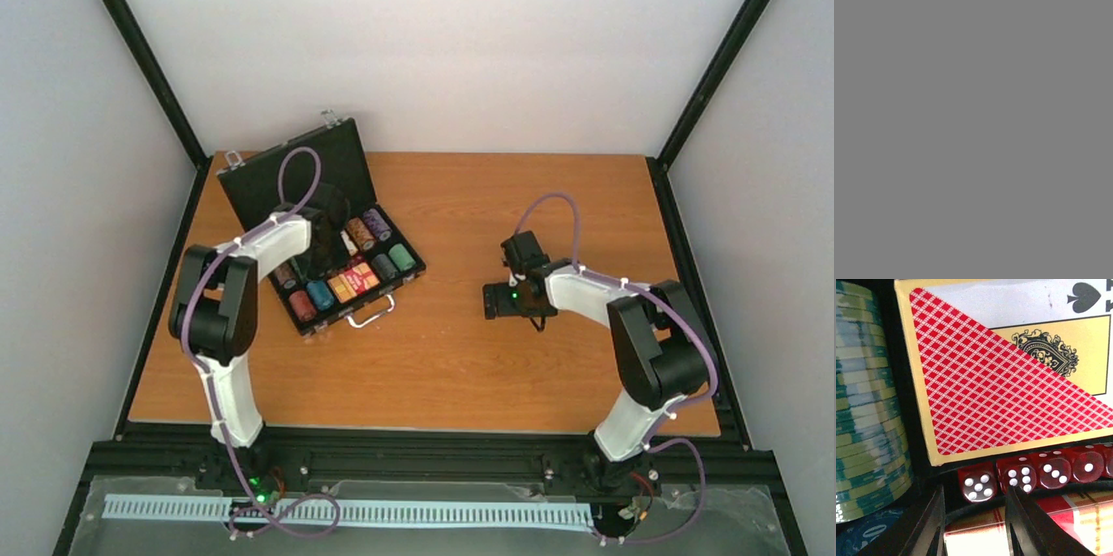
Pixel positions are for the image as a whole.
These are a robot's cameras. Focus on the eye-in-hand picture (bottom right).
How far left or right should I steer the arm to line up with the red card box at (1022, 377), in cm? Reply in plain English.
I need to move sideways to line up with the red card box at (1022, 377), and the move is 1.7 centimeters to the right.
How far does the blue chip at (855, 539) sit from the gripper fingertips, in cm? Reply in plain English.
The gap between the jaw tips and the blue chip at (855, 539) is about 5.1 centimeters.
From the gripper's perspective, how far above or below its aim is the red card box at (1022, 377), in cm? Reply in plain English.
The up/down offset of the red card box at (1022, 377) from the tool axis, in the gripper's frame, is 5.1 centimeters up.
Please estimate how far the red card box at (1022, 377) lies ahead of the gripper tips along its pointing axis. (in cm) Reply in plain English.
The forward distance from the fingertips along the gripper's pointing direction to the red card box at (1022, 377) is 0.8 centimeters.
